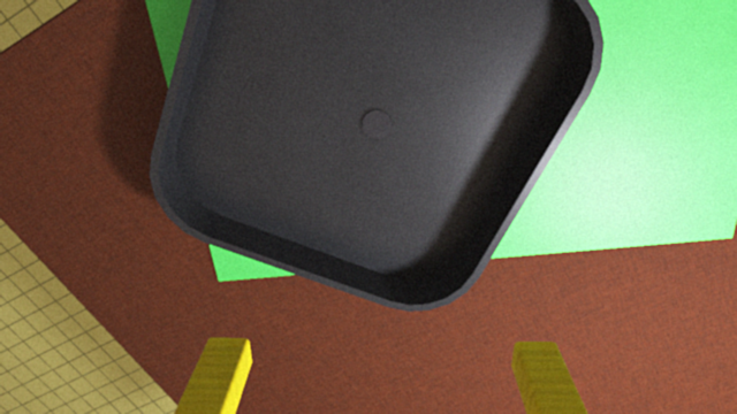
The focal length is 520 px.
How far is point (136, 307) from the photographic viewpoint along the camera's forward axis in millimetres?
499

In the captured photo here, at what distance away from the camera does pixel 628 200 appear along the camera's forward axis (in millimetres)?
449

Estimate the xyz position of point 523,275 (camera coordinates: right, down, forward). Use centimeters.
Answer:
(14.3, 6.3, 48.4)

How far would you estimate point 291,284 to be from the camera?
48.8 centimetres

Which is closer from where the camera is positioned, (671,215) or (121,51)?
(121,51)

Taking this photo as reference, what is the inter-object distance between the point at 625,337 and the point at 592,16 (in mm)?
323

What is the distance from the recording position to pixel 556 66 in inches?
15.67

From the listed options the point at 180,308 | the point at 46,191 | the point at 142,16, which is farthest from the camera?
the point at 180,308

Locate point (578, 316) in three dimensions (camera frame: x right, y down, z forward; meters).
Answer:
(0.203, 0.106, 0.504)

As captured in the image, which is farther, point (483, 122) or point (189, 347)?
point (189, 347)

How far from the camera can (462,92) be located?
407 mm

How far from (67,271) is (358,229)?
27.4 centimetres

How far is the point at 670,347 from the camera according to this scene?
520mm

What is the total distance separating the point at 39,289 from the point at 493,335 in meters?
1.189

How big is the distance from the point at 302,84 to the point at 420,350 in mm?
285

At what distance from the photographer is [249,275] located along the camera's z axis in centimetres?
48.1

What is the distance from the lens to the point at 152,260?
0.477m
